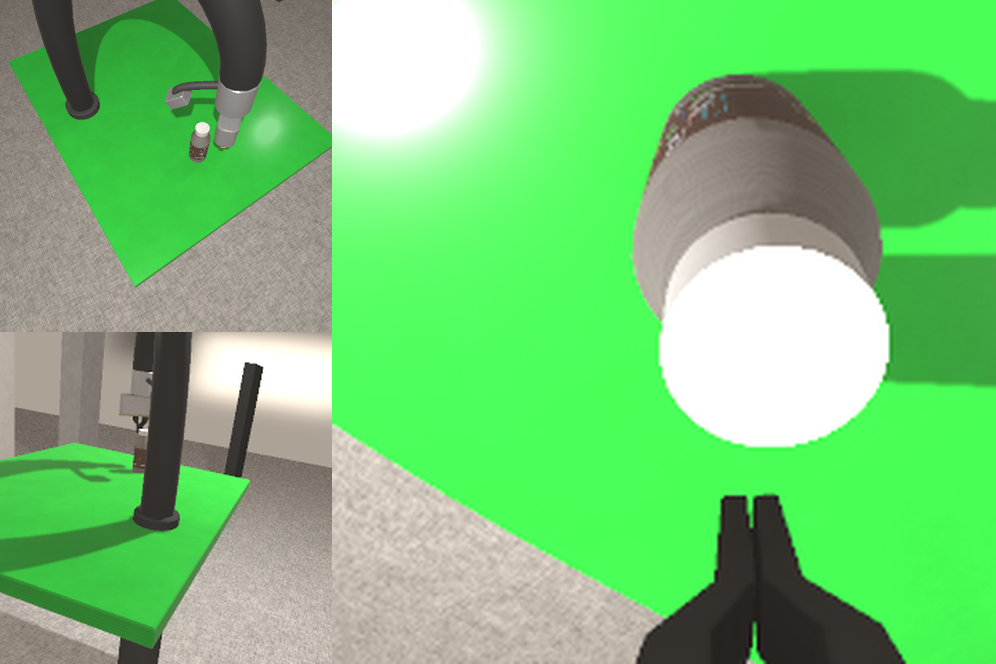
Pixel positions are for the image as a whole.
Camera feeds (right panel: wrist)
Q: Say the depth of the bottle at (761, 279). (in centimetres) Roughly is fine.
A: 8 centimetres
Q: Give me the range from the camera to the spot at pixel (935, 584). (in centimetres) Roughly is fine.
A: 27 centimetres
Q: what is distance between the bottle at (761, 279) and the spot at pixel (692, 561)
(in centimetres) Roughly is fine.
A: 21 centimetres
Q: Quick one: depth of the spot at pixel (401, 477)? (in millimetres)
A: 1168 millimetres
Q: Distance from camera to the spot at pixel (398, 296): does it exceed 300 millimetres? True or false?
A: False
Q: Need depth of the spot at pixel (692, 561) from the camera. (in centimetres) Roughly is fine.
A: 27 centimetres
